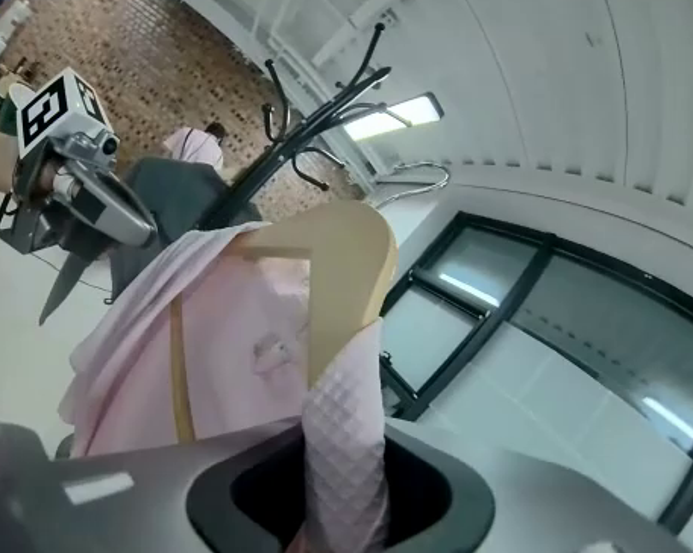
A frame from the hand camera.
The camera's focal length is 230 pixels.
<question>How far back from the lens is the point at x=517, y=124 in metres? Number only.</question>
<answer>1.27</answer>
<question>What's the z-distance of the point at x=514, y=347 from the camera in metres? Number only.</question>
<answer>1.24</answer>
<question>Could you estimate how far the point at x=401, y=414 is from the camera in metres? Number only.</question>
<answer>1.38</answer>
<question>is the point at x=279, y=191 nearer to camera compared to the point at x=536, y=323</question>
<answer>No</answer>
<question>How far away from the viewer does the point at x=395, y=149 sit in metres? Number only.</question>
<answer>2.61</answer>
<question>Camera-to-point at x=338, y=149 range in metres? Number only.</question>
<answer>2.75</answer>
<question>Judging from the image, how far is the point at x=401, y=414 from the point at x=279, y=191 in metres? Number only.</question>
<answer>2.71</answer>
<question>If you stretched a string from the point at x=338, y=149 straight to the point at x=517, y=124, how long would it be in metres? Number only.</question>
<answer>2.02</answer>
